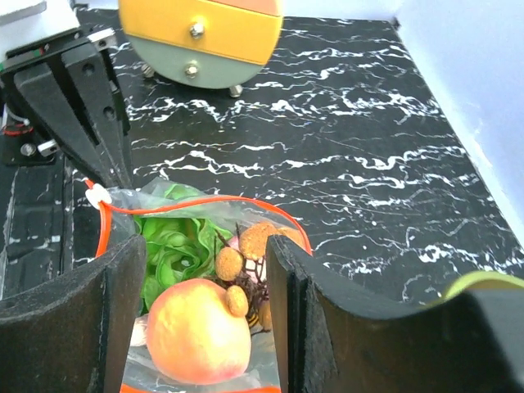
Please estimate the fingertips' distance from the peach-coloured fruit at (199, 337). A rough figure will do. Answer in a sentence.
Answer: From the end effector fingertips to the peach-coloured fruit at (199, 337) it is 11 centimetres.
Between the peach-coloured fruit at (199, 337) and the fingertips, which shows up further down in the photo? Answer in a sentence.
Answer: The peach-coloured fruit at (199, 337) is further down in the photo.
